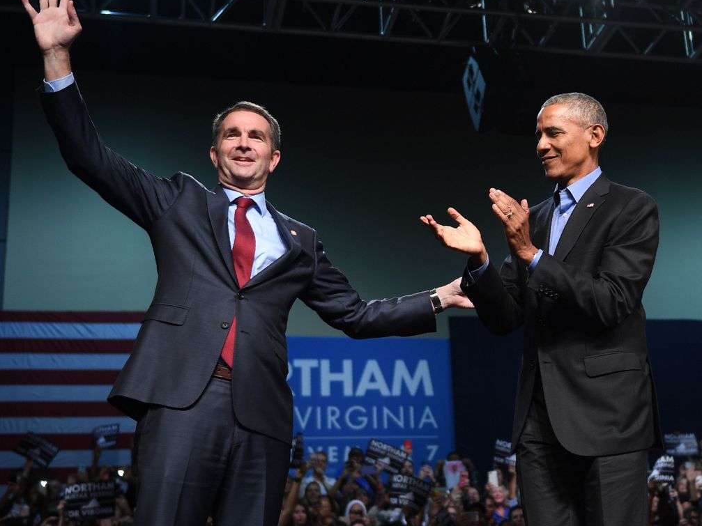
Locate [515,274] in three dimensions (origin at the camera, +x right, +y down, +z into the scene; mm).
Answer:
(460, 31, 2449)

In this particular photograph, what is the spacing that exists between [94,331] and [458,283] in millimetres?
7879

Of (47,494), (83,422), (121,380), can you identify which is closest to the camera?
(121,380)

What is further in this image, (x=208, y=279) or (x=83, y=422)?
(x=83, y=422)

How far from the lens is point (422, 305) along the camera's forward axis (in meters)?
2.40

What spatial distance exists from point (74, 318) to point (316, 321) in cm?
282

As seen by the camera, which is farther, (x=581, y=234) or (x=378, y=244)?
(x=378, y=244)

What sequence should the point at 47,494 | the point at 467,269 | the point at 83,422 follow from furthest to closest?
the point at 83,422
the point at 47,494
the point at 467,269

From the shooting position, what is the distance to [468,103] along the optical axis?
29.7ft

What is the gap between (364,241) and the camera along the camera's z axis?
10.8 metres

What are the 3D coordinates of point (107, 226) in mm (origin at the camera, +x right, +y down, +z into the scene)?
(-2885, -437, 10172)

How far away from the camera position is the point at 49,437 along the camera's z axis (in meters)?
9.20

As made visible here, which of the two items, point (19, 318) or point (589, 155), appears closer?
point (589, 155)

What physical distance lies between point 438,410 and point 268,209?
819 cm

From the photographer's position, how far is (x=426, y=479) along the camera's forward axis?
7743 millimetres

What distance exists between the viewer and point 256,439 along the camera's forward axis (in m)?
1.87

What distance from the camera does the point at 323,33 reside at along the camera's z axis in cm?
847

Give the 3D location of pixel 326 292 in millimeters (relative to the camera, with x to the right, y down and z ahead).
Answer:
(-66, 79, 2338)

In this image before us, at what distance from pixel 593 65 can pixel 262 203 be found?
31.8ft

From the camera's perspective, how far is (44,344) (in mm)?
9509

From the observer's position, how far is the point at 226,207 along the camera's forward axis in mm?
2087

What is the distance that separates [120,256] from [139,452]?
338 inches

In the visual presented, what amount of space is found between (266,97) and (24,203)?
10.6 feet
